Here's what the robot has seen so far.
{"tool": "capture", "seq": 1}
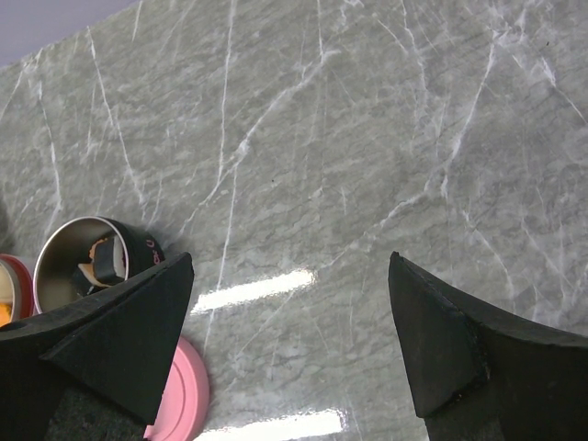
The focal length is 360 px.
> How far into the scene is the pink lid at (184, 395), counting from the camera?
0.346 metres
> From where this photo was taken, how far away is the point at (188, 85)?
0.446 metres
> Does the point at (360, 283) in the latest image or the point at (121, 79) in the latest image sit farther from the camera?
the point at (121, 79) in the latest image
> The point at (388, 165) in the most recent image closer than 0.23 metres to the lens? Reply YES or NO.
NO
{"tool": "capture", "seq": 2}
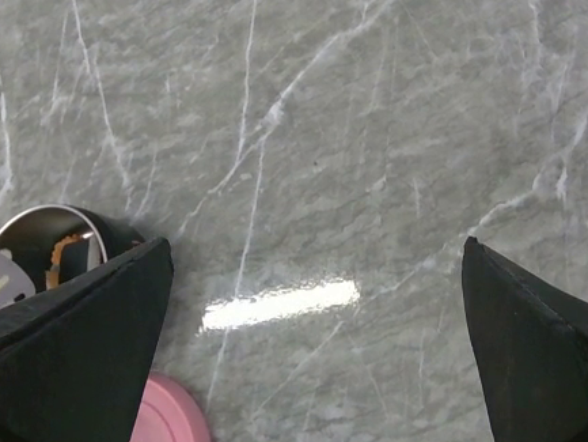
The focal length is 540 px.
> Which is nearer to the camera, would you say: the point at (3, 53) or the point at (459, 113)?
the point at (459, 113)
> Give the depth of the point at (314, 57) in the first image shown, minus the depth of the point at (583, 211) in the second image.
0.075 metres
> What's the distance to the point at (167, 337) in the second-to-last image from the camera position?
0.121 metres
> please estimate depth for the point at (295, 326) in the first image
0.349 metres
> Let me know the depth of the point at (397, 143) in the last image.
0.381 metres
